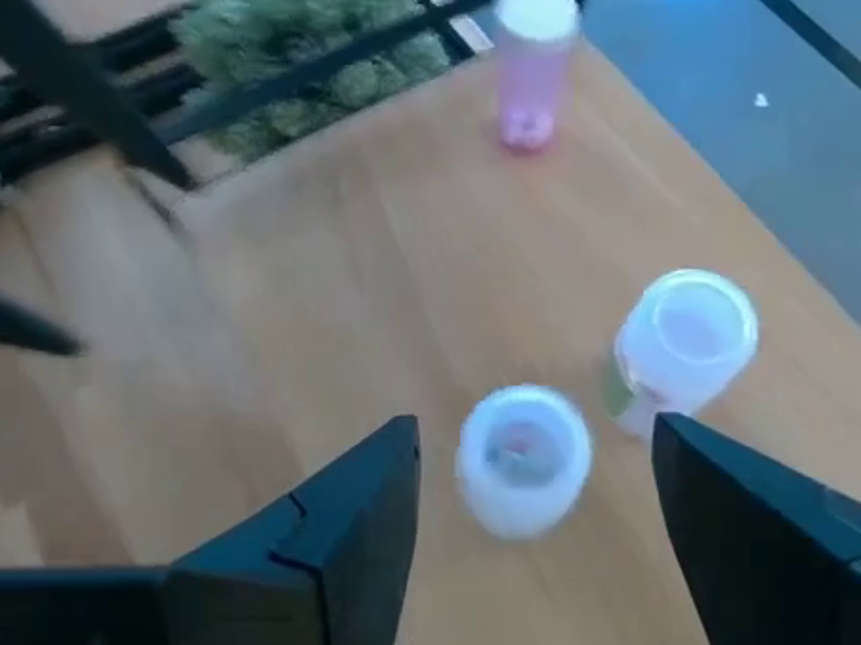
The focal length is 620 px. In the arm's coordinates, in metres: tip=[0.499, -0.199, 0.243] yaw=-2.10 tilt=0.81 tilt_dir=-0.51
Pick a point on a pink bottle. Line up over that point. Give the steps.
Pink bottle: pixel (541, 48)
Going straight down, the gripper lands at: (528, 522)
Gap right in the picture ~ 0.005 m
Gap up in the picture ~ 0.146 m
Picture right, in the arm's axes = (cos(yaw), sin(yaw)) = (cos(-2.10), sin(-2.10)) = (-0.505, -0.863)
Picture up, in the arm's axes = (-sin(yaw), cos(yaw)) = (0.863, -0.505)
Move = gap right * picture right + gap up * picture up = 0.005 * (-0.505, -0.863) + 0.146 * (0.863, -0.505) = (0.123, -0.078) m
Goal = tip + move = (0.499, -0.199) + (0.123, -0.078) = (0.622, -0.277) m
Length of the move = sqrt(0.123**2 + (-0.078)**2) = 0.146 m
Lined up before moving (within 0.02 m)? 0.146 >= 0.02, so no
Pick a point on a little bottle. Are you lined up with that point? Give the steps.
Little bottle: pixel (690, 332)
Going straight down, the gripper lands at: (528, 522)
Gap right in the picture ~ 0.040 m
Gap up in the picture ~ 0.038 m
Picture right, in the arm's axes = (cos(yaw), sin(yaw)) = (cos(-2.10), sin(-2.10)) = (-0.505, -0.863)
Picture up, in the arm's axes = (-sin(yaw), cos(yaw)) = (0.863, -0.505)
Move = gap right * picture right + gap up * picture up = 0.040 * (-0.505, -0.863) + 0.038 * (0.863, -0.505) = (0.013, -0.054) m
Goal = tip + move = (0.499, -0.199) + (0.013, -0.054) = (0.512, -0.253) m
Length of the move = sqrt(0.013**2 + (-0.054)**2) = 0.056 m
Lined up (within 0.02 m)? 0.056 >= 0.02, so no
